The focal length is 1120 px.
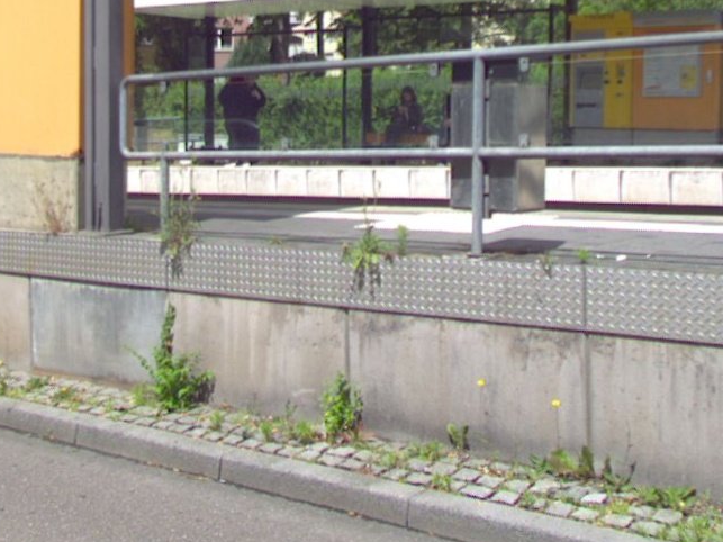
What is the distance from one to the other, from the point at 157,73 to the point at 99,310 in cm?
136

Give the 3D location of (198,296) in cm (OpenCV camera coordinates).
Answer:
(-86, 13, 589)

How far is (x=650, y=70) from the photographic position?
50.9 ft

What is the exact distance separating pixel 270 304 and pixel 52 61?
2119 millimetres

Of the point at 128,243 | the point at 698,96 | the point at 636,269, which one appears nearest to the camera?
the point at 636,269

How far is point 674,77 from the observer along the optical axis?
50.4 ft

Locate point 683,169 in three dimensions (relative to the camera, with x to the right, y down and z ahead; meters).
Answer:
(3.74, -1.19, 13.67)

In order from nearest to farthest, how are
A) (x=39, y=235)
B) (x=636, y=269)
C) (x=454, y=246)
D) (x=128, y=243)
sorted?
(x=636, y=269), (x=454, y=246), (x=128, y=243), (x=39, y=235)

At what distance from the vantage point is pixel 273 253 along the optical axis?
18.1 feet

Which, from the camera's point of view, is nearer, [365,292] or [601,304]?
[601,304]

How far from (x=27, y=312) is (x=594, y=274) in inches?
142

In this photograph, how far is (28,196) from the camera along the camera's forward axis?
22.0ft

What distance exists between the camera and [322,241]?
579 centimetres

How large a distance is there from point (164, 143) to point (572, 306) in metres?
2.51

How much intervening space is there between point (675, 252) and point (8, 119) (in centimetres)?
401

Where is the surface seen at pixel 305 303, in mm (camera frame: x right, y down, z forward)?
(-279, 145, 5437)

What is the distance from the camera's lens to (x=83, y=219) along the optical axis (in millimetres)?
6461

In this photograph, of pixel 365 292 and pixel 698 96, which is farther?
pixel 698 96

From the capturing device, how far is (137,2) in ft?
21.7

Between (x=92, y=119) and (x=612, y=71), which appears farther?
(x=612, y=71)

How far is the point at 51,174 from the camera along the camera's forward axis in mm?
6542

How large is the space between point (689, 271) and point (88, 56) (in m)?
3.62

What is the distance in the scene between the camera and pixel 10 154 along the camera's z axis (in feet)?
22.3
